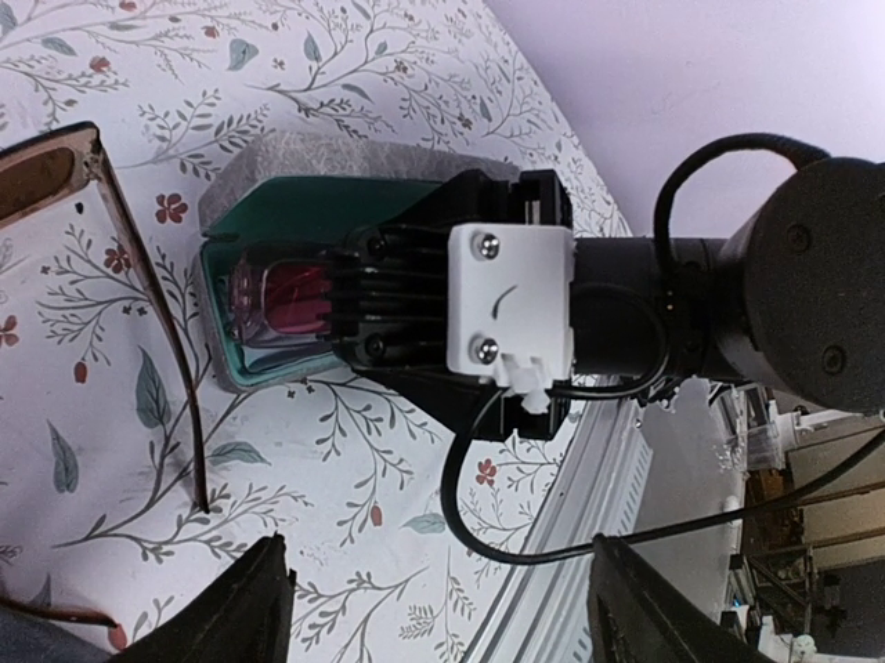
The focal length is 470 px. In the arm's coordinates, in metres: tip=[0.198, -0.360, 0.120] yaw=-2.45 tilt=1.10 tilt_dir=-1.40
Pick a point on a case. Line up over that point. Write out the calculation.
Case: at (306, 189)
Spot straight below the gripper: (244, 536)
Offset right in the picture ≈ -0.025 m, after correcting for the viewing angle (in raw pixels, the point is right of the landing spot)
Offset up in the picture ≈ 0.114 m
Picture right, in the arm's axes = (cos(yaw), sin(yaw)) = (cos(-2.45), sin(-2.45)) = (-0.770, -0.638)
Picture up, in the arm's axes = (-sin(yaw), cos(yaw)) = (0.638, -0.770)
Move = offset right × picture right + offset up × picture up = -0.025 × (-0.770, -0.638) + 0.114 × (0.638, -0.770) = (0.092, -0.072) m
Target = tip + move = (0.198, -0.360) + (0.092, -0.072) = (0.290, -0.432) m
Distance to move = √(0.092² + (-0.072)²) = 0.117 m
Lined up before moving (within 0.02 m)? 0.117 ≥ 0.02, so no
